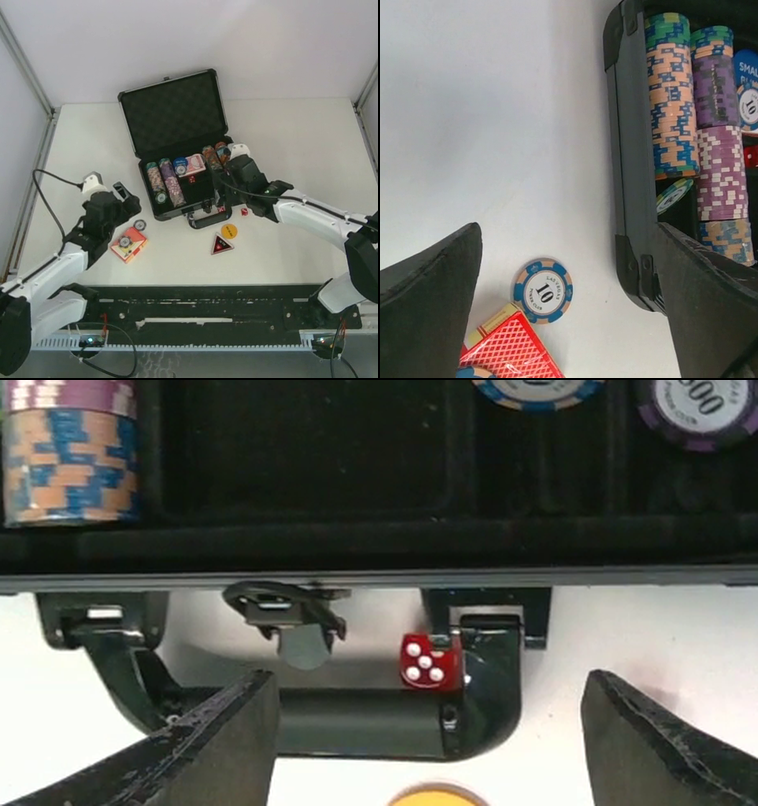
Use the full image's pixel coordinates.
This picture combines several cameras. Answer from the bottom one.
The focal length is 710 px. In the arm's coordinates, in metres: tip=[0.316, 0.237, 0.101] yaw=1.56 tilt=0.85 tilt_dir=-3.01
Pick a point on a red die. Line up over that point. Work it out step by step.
Red die: at (428, 663)
Going straight down, the gripper lands at: (461, 650)
Error right in the image ≈ -0.013 m
Error up in the image ≈ -0.008 m
Image right, in the arm's axes = (cos(yaw), sin(yaw)) = (cos(1.56), sin(1.56)) = (0.011, 1.000)
Image up, in the arm's axes = (-sin(yaw), cos(yaw)) = (-1.000, 0.011)
Move = error right × image right + error up × image up = -0.013 × (0.011, 1.000) + (-0.008) × (-1.000, 0.011) = (0.008, -0.013) m
Target = tip + move = (0.316, 0.237) + (0.008, -0.013) = (0.324, 0.224) m
Distance to move = √(0.008² + (-0.013)²) = 0.015 m
Lined up before the move (within 0.02 m)? 0.015 < 0.02, so yes
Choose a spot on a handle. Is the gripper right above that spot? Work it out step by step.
Handle: at (361, 718)
Going straight down, the gripper lands at: (461, 650)
Error right in the image ≈ -0.035 m
Error up in the image ≈ -0.025 m
Image right, in the arm's axes = (cos(yaw), sin(yaw)) = (cos(1.56), sin(1.56)) = (0.011, 1.000)
Image up, in the arm's axes = (-sin(yaw), cos(yaw)) = (-1.000, 0.011)
Move = error right × image right + error up × image up = -0.035 × (0.011, 1.000) + (-0.025) × (-1.000, 0.011) = (0.025, -0.035) m
Target = tip + move = (0.316, 0.237) + (0.025, -0.035) = (0.341, 0.202) m
Distance to move = √(0.025² + (-0.035)²) = 0.043 m
Lined up (within 0.02 m)? 0.043 ≥ 0.02, so no
